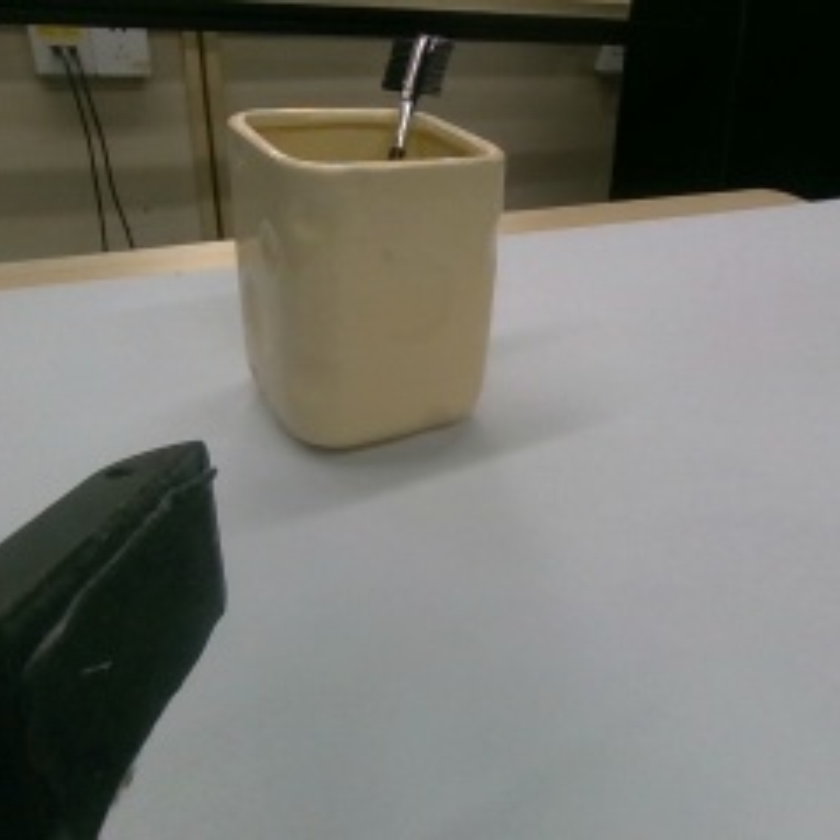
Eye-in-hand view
the cream square cup width across ... 0.094 metres
estimated depth of the cream square cup ... 0.241 metres
the cream square cup actual length ... 0.133 metres
